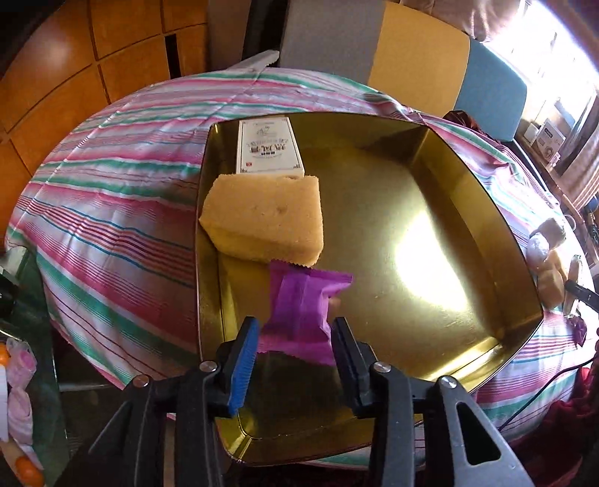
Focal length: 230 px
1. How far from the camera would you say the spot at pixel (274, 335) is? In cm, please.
12.5
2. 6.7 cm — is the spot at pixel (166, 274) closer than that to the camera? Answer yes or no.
no
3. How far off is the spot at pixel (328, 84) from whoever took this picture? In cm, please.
36.2
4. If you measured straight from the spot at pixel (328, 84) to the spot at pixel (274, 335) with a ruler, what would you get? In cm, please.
47.1
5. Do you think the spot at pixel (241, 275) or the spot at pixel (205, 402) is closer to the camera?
spot at pixel (205, 402)
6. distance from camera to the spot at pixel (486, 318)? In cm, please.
16.4
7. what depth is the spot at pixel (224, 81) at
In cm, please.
36.0
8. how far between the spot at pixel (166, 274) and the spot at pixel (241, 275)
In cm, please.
6.5
